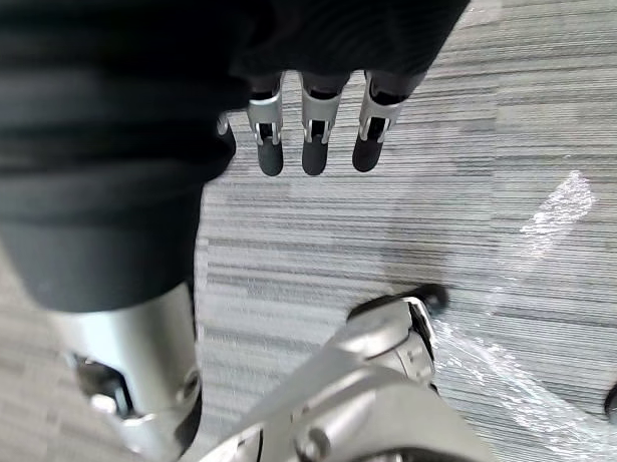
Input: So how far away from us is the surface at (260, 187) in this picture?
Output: 62.7cm
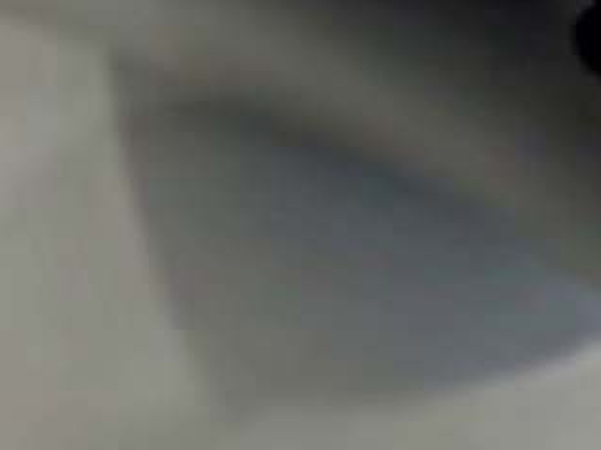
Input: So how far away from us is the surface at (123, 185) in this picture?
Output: 11.5cm
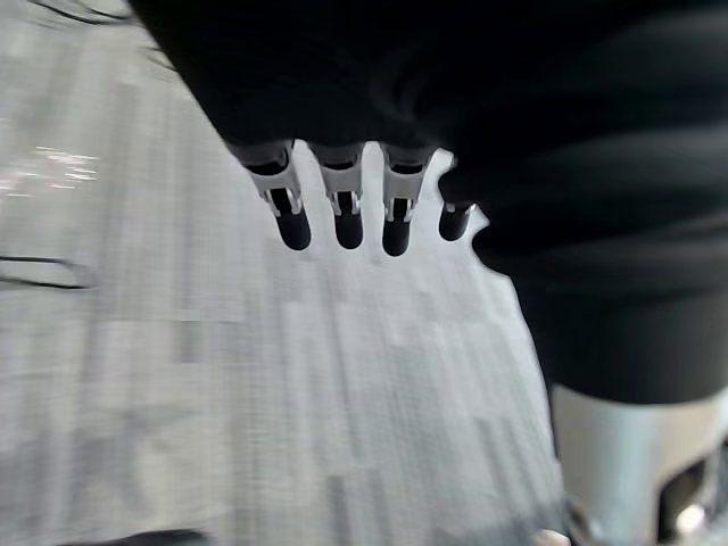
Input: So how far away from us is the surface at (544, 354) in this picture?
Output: 7.3cm
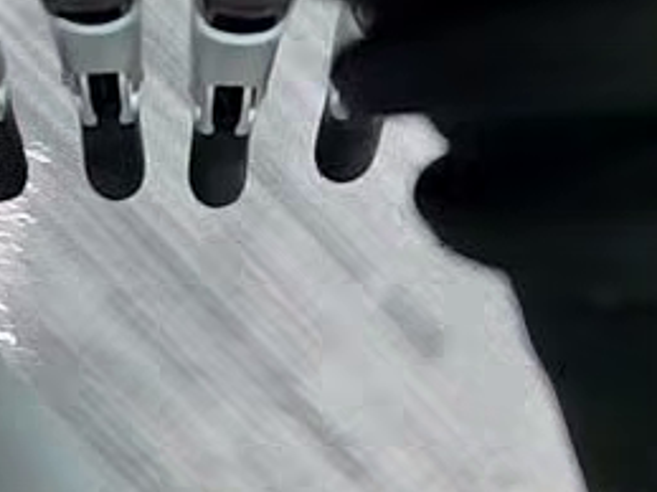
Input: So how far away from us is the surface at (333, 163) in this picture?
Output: 19.0cm
